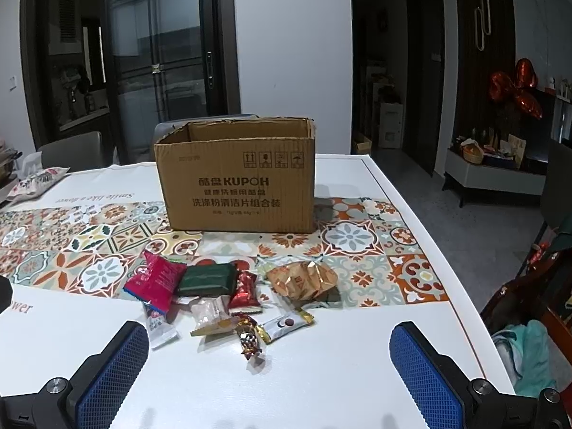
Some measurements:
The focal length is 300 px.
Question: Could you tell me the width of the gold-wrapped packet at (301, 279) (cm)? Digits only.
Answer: 4.7

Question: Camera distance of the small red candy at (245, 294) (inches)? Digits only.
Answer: 12.6

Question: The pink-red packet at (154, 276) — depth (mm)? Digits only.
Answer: 309

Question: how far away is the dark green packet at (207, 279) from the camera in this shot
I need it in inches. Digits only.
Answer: 13.2

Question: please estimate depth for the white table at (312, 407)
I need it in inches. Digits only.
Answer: 8.7

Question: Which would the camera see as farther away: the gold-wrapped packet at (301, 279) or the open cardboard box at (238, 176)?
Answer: open cardboard box

